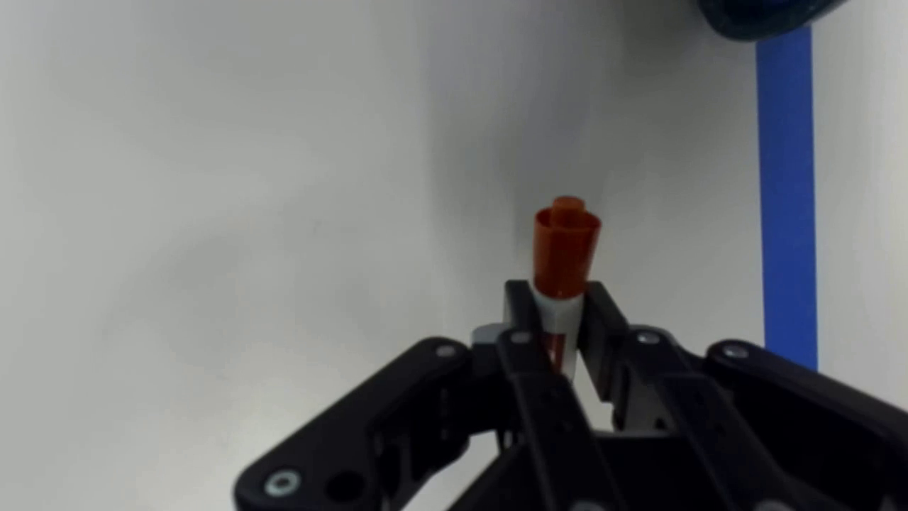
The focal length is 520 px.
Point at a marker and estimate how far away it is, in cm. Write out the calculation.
Position in the image: (565, 231)
Edge pixels: (532, 280), (584, 290)
Apparent span = sqrt((584 - 532)**2 + (290 - 280)**2) = 53 px
Physical span ~ 1.6 cm
Distance = focal length * physical span / apparent span = 520 * 1.6 / 53 = 15.7 cm
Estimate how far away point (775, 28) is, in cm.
16.6
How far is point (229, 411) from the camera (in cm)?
19.7
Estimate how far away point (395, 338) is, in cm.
20.1
